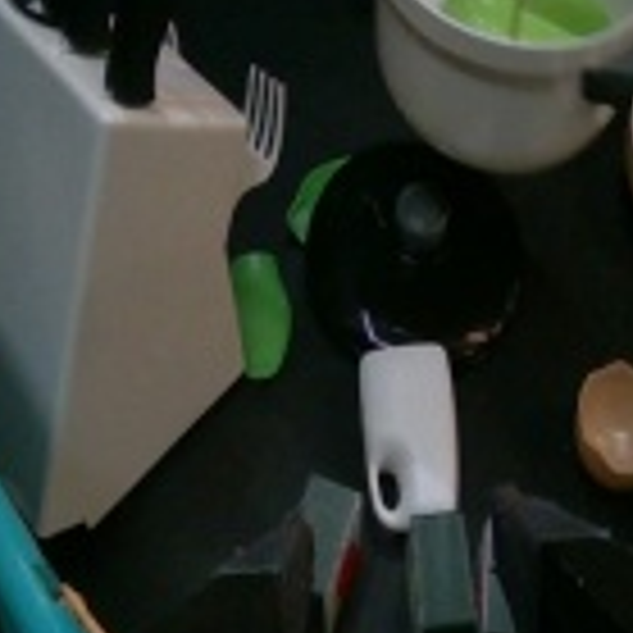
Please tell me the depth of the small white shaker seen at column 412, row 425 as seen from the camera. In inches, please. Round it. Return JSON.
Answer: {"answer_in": 12}
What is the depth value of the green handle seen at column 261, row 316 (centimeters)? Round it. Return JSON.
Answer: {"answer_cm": 36}
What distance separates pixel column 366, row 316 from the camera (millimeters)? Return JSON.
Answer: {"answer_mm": 344}
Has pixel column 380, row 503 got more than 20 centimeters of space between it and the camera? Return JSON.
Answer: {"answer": true}
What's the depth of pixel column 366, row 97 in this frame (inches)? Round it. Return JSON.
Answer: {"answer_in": 17}
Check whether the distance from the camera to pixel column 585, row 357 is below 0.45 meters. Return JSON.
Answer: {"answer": true}
